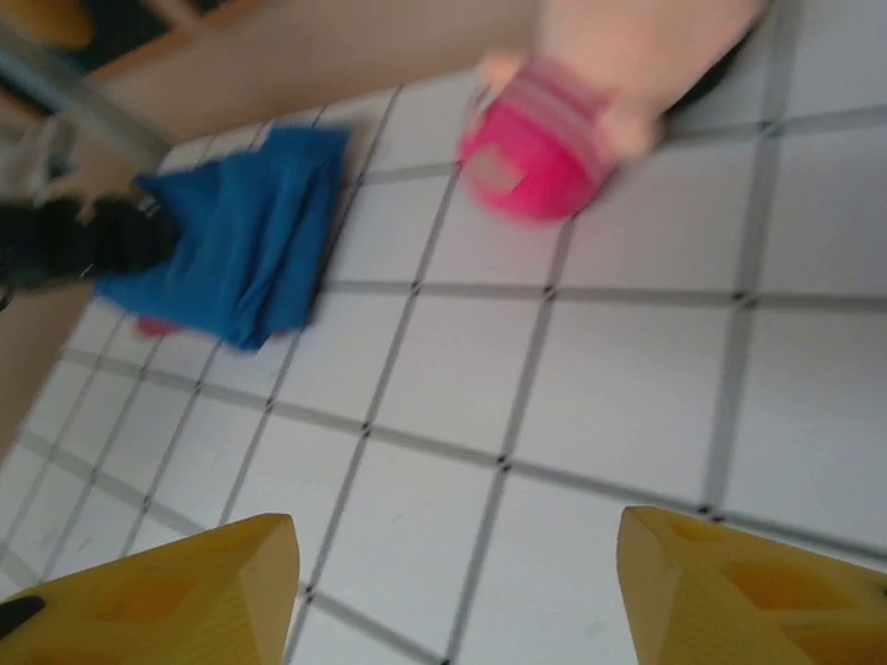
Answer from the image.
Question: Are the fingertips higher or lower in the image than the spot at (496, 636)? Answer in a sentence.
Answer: In the image, the fingertips appear higher than the spot at (496, 636).

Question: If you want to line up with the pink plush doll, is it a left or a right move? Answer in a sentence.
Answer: Pretty sure it's right.

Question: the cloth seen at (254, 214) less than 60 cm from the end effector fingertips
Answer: yes

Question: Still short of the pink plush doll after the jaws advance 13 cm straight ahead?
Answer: yes

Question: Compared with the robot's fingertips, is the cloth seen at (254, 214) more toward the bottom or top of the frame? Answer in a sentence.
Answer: The cloth seen at (254, 214) is nearer the top of the frame than the robot's fingertips.

